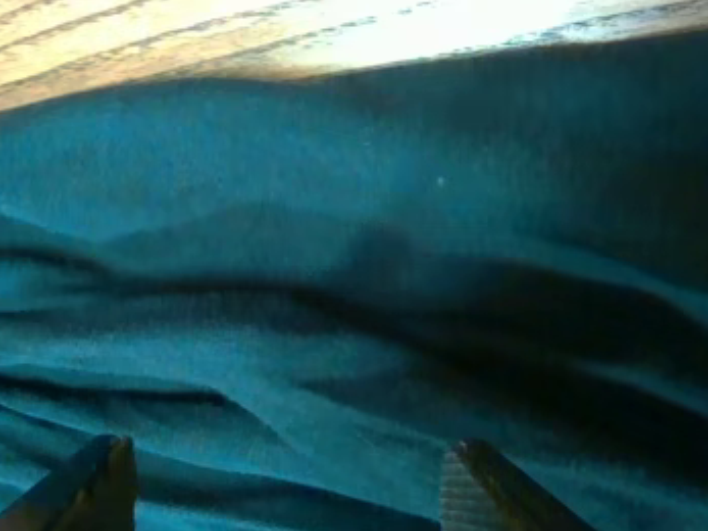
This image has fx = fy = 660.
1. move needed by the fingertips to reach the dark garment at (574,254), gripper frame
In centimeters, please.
5.4 to the right, 1.5 up, 4.1 forward
